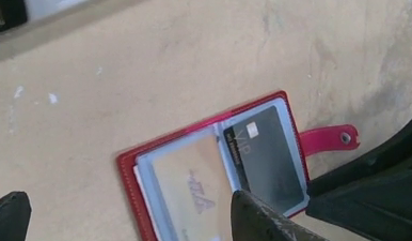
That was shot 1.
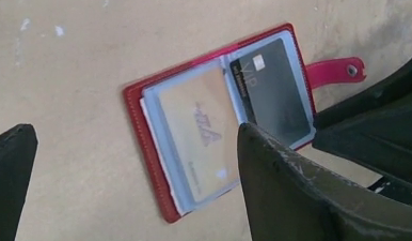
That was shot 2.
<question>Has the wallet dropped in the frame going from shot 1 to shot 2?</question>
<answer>No.</answer>
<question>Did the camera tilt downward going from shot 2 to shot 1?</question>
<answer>No.</answer>
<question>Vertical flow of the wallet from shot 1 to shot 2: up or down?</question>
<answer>Up.</answer>
